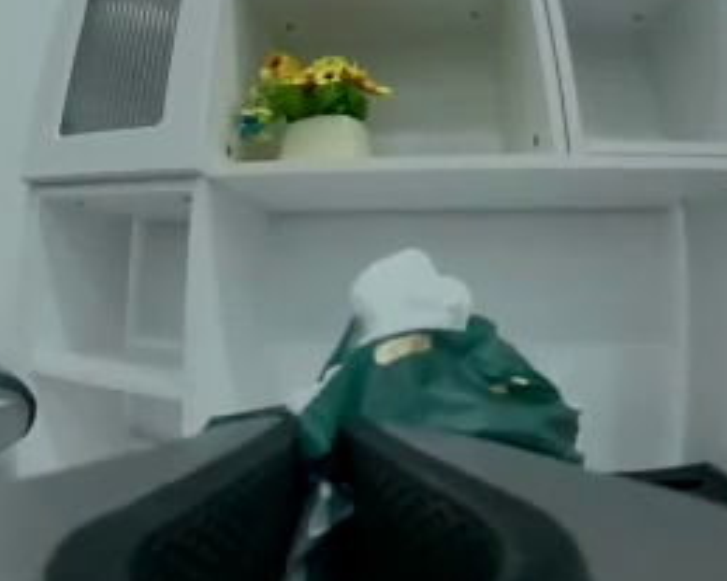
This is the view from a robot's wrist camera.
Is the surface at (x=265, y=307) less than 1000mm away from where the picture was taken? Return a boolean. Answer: True
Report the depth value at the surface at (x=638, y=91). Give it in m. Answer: 0.617m
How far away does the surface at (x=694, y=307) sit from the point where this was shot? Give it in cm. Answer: 60.4cm
